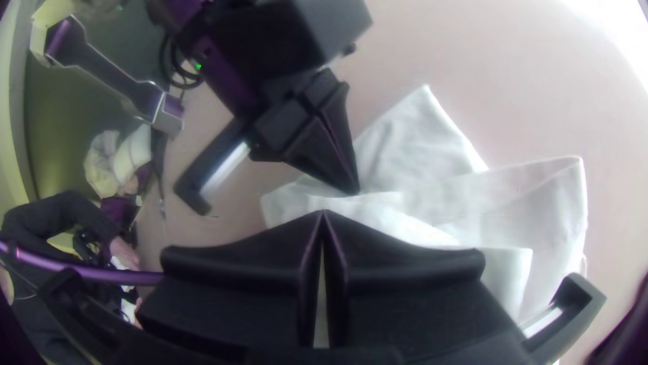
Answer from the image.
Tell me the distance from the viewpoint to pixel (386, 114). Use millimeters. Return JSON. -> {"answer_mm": 192}
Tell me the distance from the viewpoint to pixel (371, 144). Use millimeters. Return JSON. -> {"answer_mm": 178}
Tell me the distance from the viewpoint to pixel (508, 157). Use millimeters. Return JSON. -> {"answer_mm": 135}
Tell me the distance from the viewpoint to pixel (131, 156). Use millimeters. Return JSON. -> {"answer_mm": 1517}
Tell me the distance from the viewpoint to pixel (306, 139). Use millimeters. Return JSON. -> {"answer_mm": 131}
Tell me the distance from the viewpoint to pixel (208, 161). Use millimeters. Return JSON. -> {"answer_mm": 111}
